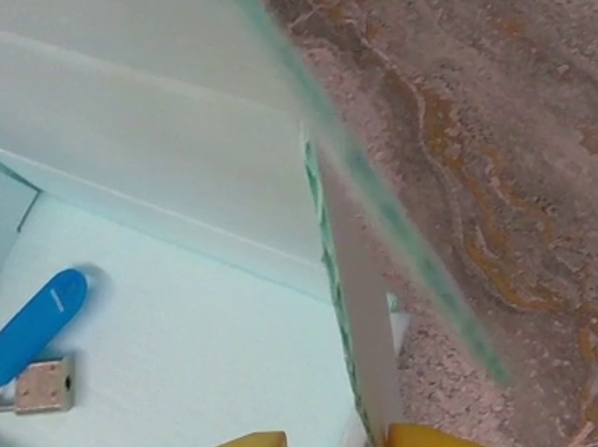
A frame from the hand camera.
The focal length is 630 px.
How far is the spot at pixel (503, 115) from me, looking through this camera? ~21.0 cm
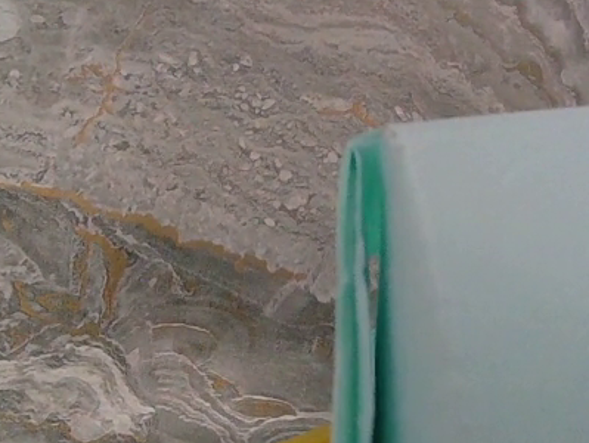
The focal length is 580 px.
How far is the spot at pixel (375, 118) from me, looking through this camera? ~16.8 cm
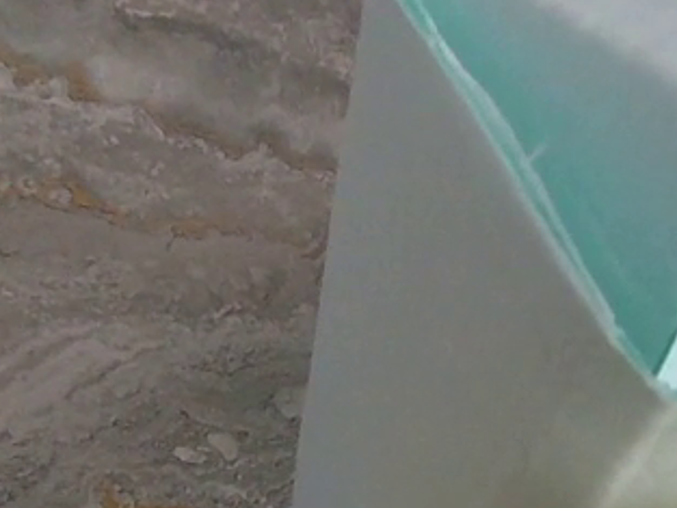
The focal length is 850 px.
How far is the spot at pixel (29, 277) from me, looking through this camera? ~13.9 cm
